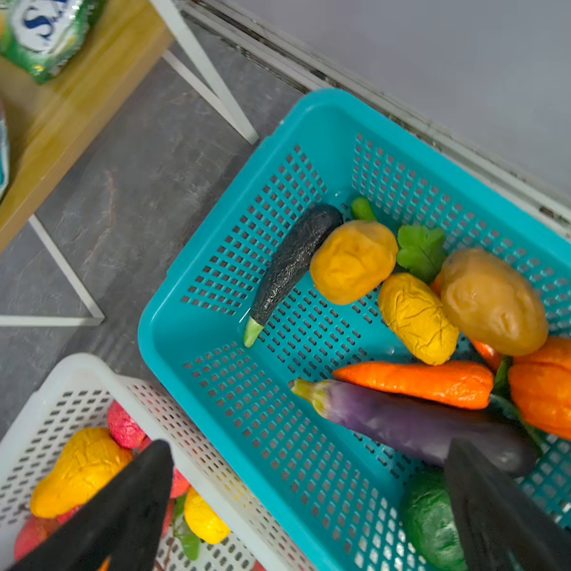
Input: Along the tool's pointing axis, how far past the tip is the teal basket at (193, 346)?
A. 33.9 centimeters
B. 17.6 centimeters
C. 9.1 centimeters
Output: B
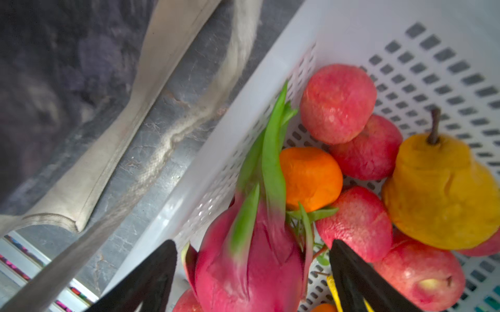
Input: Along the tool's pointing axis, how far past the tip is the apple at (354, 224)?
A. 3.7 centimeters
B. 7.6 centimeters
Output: A
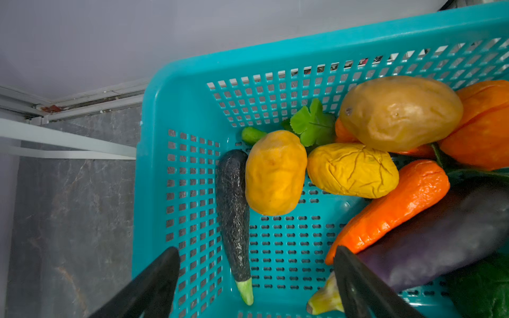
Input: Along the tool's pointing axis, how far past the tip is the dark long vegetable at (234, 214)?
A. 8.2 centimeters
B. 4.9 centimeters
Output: A
